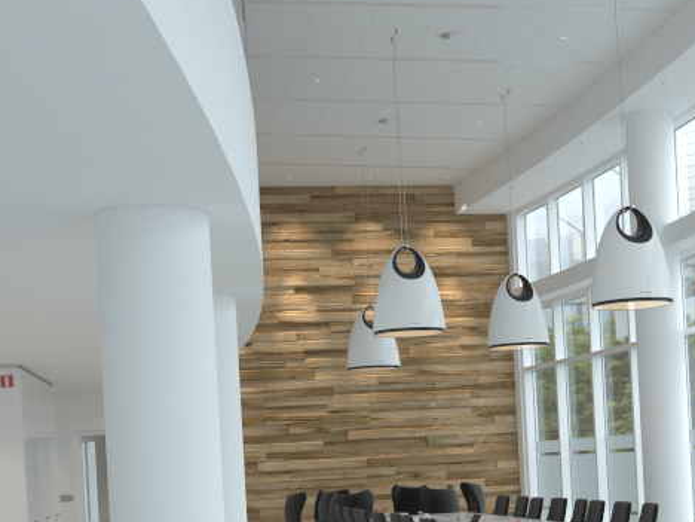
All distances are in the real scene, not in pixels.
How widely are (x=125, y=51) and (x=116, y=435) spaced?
3.18m

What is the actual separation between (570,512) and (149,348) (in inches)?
647

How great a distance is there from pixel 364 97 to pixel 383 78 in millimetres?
936

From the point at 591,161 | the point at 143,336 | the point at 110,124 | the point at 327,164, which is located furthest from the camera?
the point at 327,164

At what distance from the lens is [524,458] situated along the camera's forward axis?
24408 millimetres

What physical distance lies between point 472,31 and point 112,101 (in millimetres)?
11302

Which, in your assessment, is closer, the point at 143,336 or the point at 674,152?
the point at 143,336

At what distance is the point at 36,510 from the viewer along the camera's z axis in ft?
60.3

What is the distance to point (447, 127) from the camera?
20950 mm

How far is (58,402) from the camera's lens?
78.0 ft

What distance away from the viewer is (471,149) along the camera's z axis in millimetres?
22469

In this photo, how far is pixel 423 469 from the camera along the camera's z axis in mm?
24390

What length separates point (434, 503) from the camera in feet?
65.6

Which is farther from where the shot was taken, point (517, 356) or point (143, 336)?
point (517, 356)

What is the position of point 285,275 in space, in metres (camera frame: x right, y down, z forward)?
(-1.12, 0.29, 24.63)

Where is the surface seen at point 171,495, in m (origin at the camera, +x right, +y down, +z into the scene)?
(-1.00, 1.33, 7.48)

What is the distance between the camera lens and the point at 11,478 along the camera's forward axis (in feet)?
57.4

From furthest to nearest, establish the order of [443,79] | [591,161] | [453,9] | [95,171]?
[591,161] > [443,79] > [453,9] > [95,171]

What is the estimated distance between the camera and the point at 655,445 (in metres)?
17.5

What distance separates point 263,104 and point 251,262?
968 cm

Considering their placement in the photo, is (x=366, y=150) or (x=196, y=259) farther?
(x=366, y=150)

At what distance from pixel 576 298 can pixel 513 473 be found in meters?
3.98

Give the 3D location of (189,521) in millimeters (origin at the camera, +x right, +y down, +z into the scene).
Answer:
(-905, 1475, 7491)
